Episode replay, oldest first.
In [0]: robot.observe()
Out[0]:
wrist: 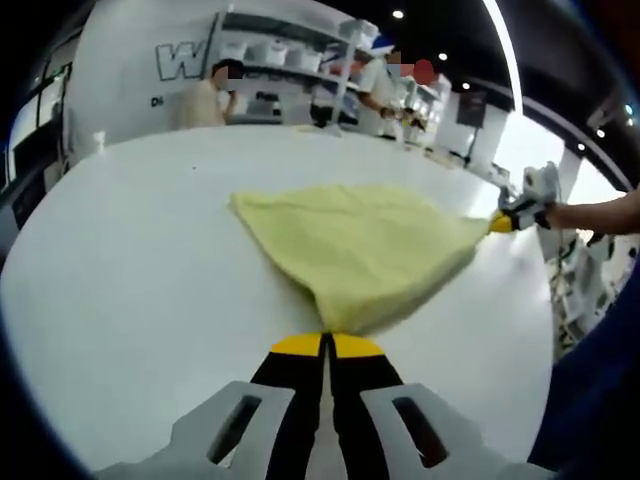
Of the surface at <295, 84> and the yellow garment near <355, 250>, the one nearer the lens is the yellow garment near <355, 250>.
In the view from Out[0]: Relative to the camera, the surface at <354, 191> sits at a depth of 34.9 cm.
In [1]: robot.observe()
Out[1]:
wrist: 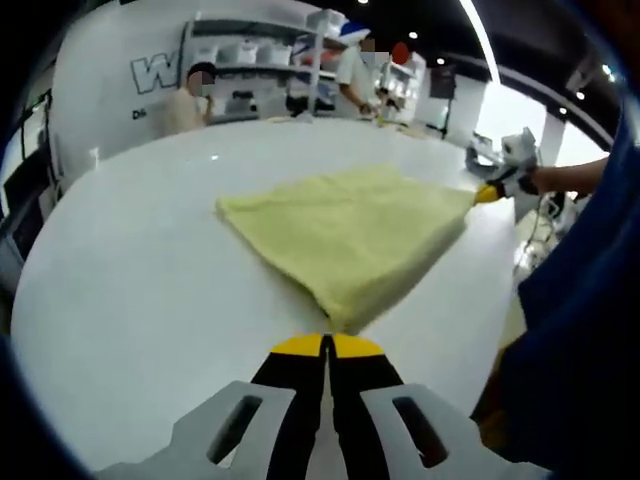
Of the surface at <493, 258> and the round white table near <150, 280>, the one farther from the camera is the surface at <493, 258>.
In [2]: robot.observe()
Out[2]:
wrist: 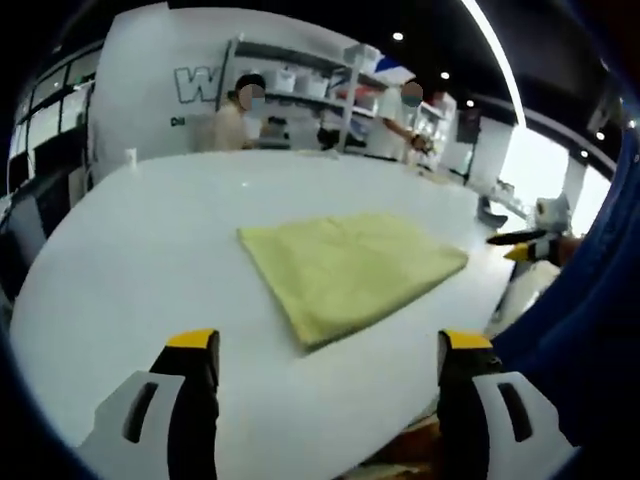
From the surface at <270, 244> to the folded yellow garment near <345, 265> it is 11.4 cm.
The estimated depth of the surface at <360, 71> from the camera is 207.5 cm.
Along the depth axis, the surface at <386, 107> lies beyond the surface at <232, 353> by 123.4 cm.
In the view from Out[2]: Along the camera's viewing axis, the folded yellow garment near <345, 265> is 29.9 cm out.
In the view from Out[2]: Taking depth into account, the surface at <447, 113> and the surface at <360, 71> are 306.5 cm apart.
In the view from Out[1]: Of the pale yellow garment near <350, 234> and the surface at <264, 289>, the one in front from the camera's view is the surface at <264, 289>.
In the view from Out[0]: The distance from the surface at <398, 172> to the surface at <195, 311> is 60.1 cm.
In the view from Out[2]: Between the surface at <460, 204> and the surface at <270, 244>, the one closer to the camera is the surface at <270, 244>.
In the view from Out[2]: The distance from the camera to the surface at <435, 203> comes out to 74.0 cm.
